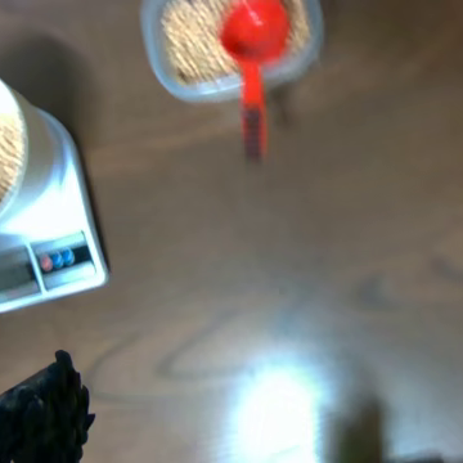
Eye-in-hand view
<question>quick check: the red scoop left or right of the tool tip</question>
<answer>left</answer>
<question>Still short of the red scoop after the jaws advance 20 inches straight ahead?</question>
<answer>no</answer>
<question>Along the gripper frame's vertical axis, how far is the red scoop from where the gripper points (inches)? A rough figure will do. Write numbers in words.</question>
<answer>up: three inches</answer>
